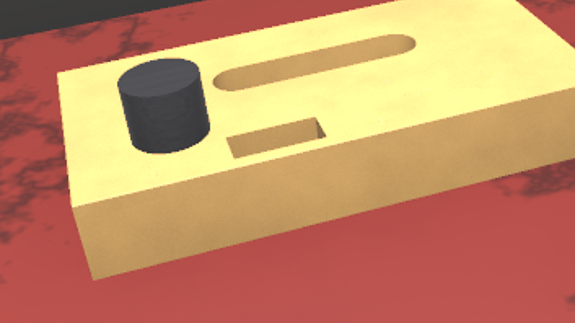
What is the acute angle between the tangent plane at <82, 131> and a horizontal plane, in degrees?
0
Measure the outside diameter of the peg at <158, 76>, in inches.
1.3
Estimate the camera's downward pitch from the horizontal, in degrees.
32
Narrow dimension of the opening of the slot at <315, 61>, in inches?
0.9
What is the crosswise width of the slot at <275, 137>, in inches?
0.7
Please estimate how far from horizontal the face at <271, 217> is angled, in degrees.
90
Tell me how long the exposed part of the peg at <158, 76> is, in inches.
1.0
